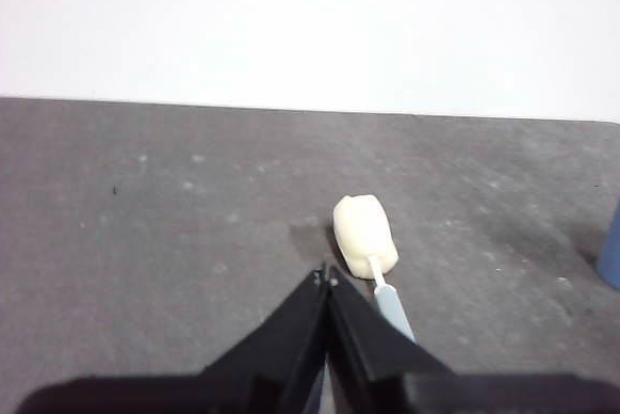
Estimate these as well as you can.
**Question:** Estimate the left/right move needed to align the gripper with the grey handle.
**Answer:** 5.2 centimetres right to line up with the grey handle.

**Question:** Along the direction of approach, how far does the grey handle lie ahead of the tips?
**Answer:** Estimated 23.2 centimetres.

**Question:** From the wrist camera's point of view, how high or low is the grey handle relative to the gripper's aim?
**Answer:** Just 16.0 centimetres down.

